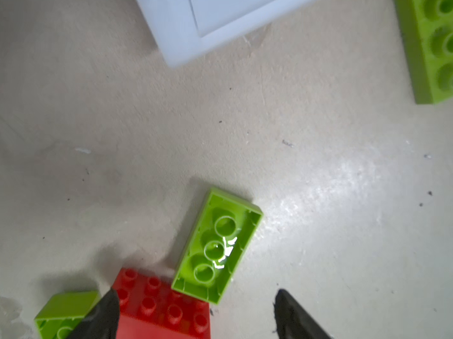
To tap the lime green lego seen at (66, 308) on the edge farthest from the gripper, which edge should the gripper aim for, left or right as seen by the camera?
left
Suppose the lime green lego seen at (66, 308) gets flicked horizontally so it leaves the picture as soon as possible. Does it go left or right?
left
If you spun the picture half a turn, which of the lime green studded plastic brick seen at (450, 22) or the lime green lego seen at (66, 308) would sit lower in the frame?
the lime green studded plastic brick
